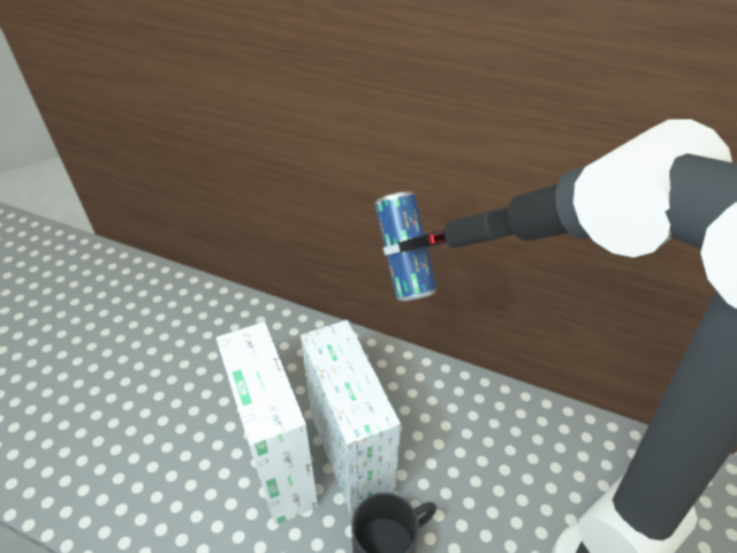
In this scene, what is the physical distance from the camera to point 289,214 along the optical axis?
1.319 m

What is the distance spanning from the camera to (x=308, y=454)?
2.235 ft

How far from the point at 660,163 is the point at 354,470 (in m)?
0.479

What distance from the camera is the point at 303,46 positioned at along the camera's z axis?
3.298ft

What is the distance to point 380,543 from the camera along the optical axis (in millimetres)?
759

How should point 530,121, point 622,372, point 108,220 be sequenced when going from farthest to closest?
point 108,220, point 622,372, point 530,121

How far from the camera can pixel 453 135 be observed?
3.287ft

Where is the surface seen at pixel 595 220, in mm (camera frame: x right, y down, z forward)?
(187, -46, 470)

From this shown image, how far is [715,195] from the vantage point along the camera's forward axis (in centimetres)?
38.0

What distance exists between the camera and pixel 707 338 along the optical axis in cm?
41.2

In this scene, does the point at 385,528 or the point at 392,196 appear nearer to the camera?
the point at 392,196

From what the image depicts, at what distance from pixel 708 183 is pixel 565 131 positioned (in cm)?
55.9

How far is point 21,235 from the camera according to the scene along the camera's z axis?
1.186m

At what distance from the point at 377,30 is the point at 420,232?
1.321ft

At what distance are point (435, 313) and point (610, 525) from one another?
2.570 ft

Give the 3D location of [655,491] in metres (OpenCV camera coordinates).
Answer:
(0.263, 0.197, 0.524)

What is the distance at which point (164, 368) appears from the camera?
958 mm

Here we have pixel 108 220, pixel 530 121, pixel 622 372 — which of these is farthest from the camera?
pixel 108 220

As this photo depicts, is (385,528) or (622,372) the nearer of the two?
(385,528)

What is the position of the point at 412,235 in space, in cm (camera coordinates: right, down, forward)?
(5.5, -5.1, 71.6)

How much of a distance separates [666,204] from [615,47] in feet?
1.606

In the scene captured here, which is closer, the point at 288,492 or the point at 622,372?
the point at 288,492

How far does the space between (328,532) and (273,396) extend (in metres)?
0.245
